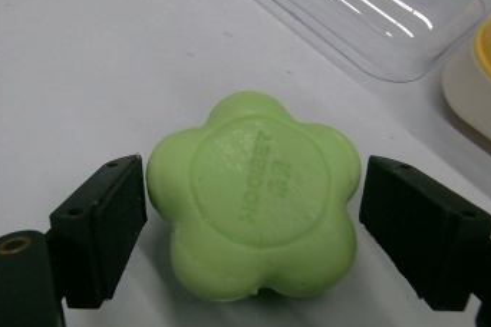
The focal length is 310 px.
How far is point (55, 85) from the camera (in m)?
0.14
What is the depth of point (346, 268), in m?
0.07
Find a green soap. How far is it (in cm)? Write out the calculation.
Pixel: (253, 175)
Opposite edges: (248, 92), (259, 286)
Span in the image = sqrt((259 - 248)**2 + (286 - 92)**2) = 194 px
Real span ~ 5.1 cm
Depth = focal length * real span / span in the image = 310 * 5.1 / 194 = 8.1 cm
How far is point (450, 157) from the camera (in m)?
0.13
